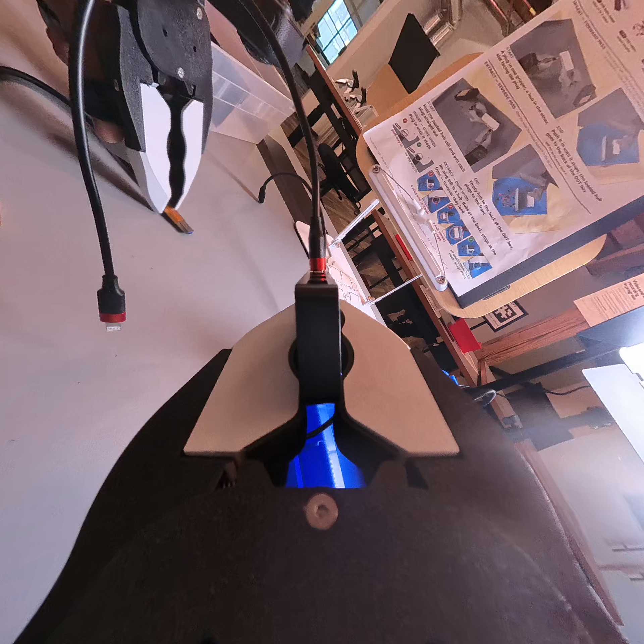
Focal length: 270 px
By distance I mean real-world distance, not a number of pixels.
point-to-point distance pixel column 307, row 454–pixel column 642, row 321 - 54 cm
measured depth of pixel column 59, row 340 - 15 cm
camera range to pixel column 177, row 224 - 25 cm
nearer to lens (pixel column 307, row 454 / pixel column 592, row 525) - Pixel column 307, row 454
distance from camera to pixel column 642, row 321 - 40 cm
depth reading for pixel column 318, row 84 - 187 cm
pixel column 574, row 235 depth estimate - 37 cm
